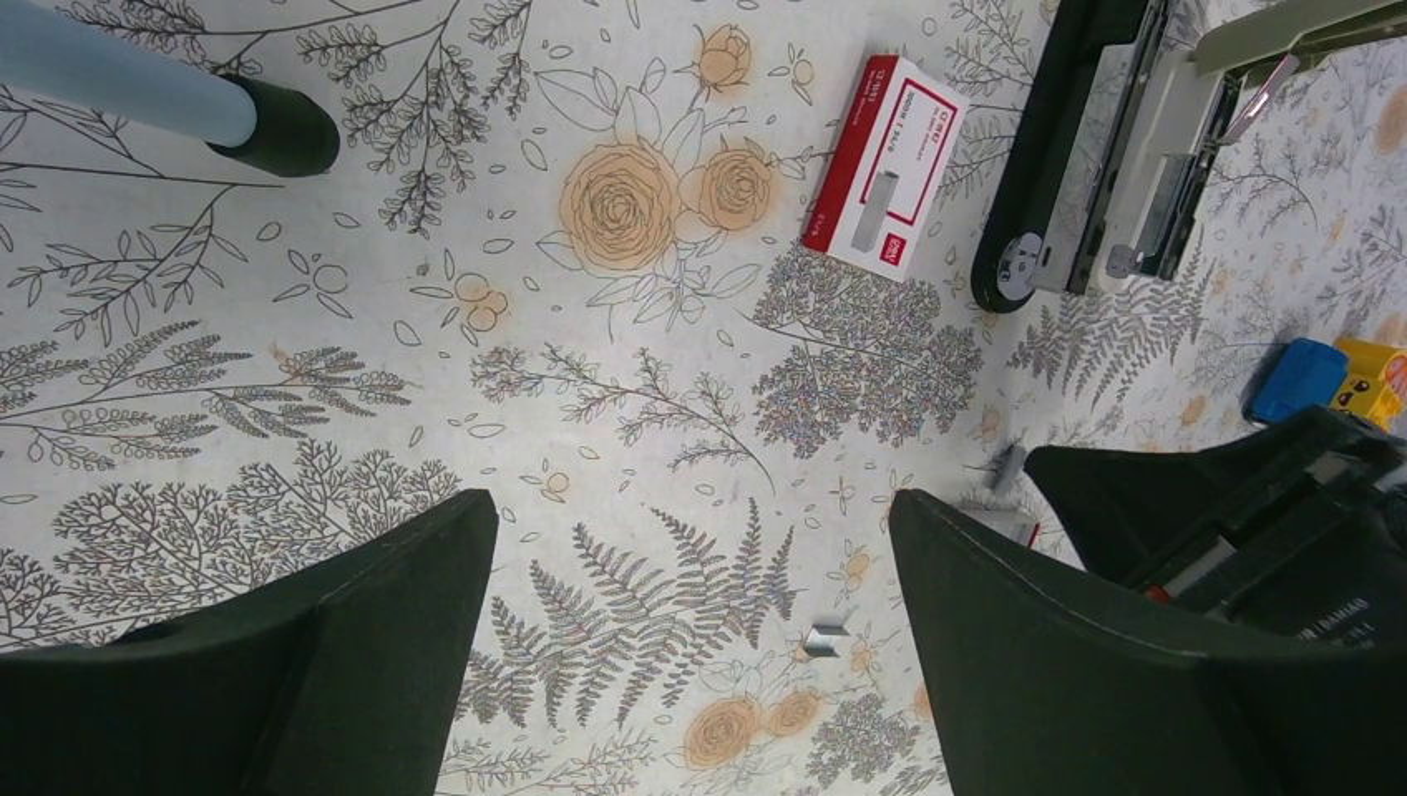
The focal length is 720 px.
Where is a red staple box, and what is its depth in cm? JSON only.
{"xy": [886, 158], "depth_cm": 24.2}
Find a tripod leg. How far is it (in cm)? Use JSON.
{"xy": [276, 126], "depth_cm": 15.3}
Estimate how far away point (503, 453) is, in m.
0.230
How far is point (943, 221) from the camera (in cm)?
28.4
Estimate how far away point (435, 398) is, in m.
0.214
